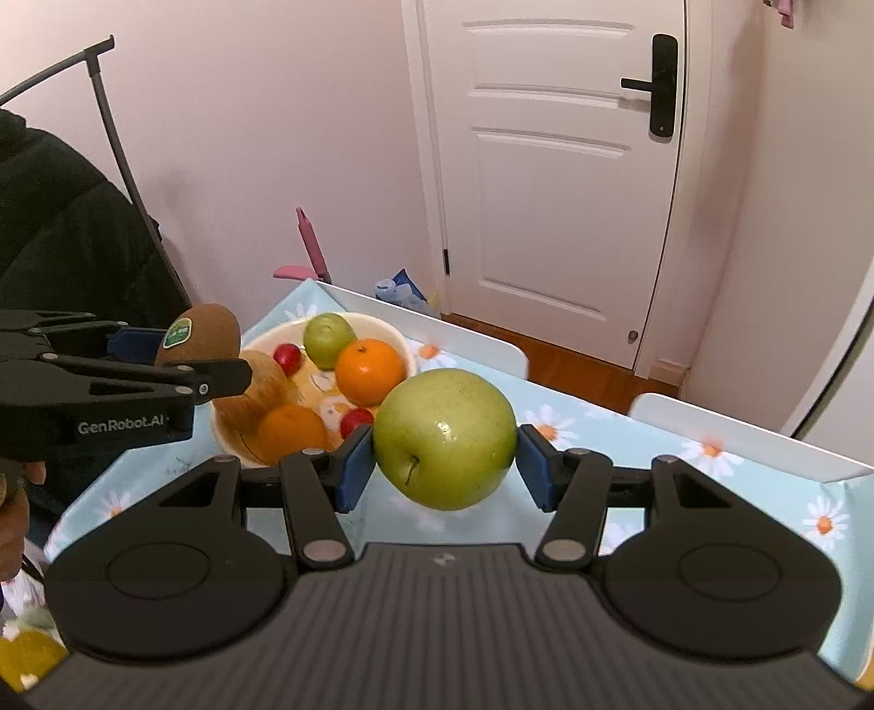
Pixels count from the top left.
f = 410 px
Suppose the small orange fruit located at x=368, y=371 and the green apple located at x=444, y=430 were aligned directly in front of the lens, one behind the other. Which would be hidden, the green apple or the small orange fruit located at x=368, y=371? the small orange fruit
If an ultrasonic sensor beside the lens pinged both, which echo would return first: the kiwi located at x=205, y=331 or the small orange fruit located at x=368, y=371? the kiwi
A person stands in front of the camera, facing it. Which of their hands, right or left, is farther from the kiwi? left
Which direction, right or left, should a viewer glance to move from the green apple over to the kiwi in this picture? left
